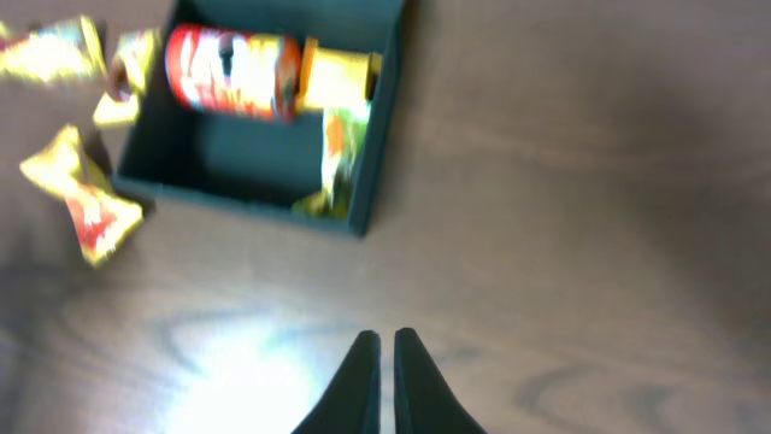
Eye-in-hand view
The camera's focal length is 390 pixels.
Could you tell me the width of the red can?
[1] 3 cm [2] 7 cm
Answer:
[2] 7 cm
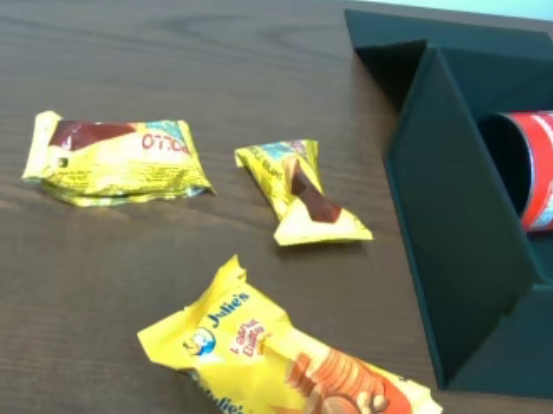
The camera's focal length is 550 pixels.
Could you tell me the width of the yellow Apollo cake packet at (101,161)?
[1] 10 cm [2] 5 cm [3] 7 cm
Answer:
[2] 5 cm
